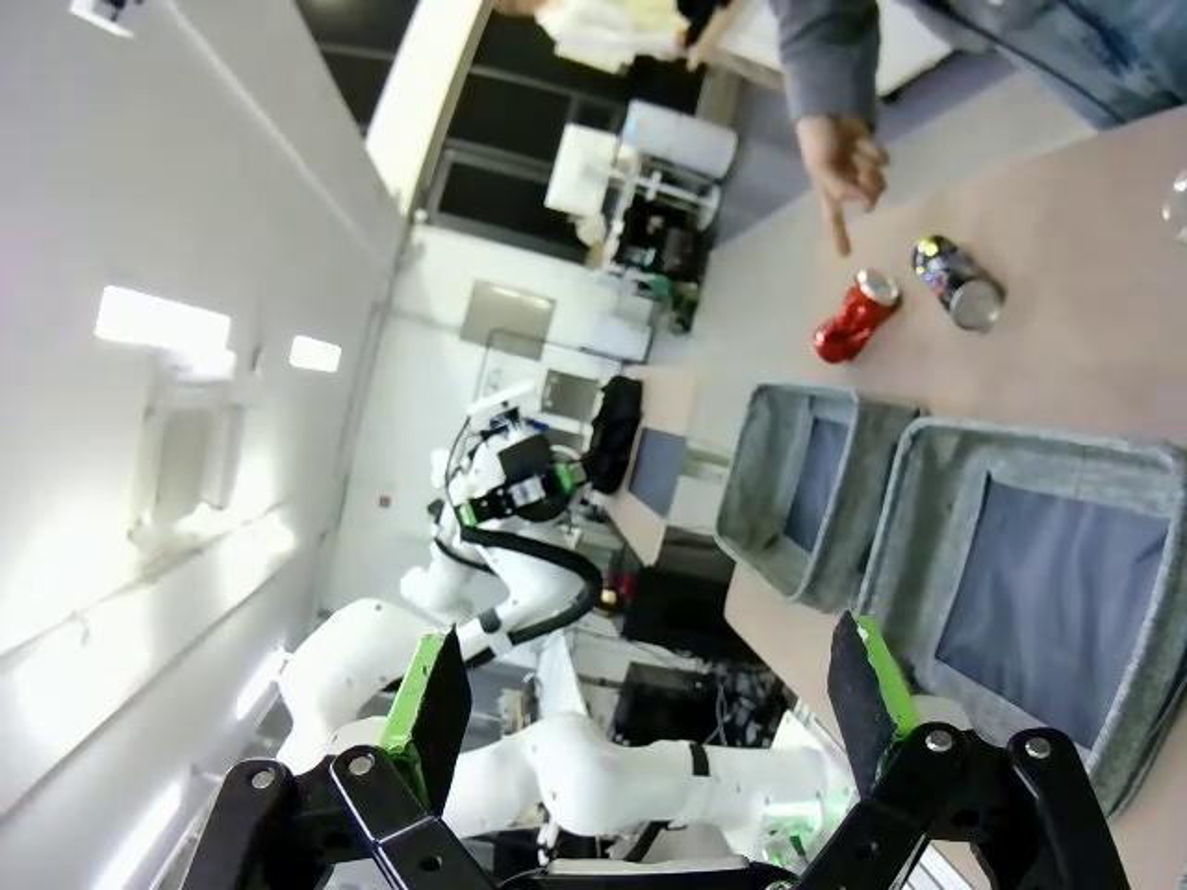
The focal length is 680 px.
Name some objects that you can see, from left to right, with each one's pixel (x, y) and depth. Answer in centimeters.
- black backpack: [616, 423], 247.9 cm
- gray fabric bin: [804, 492], 84.3 cm
- red crushed soda can: [872, 295], 70.7 cm
- black soda can: [963, 288], 52.1 cm
- gray fabric bin: [1021, 579], 43.9 cm

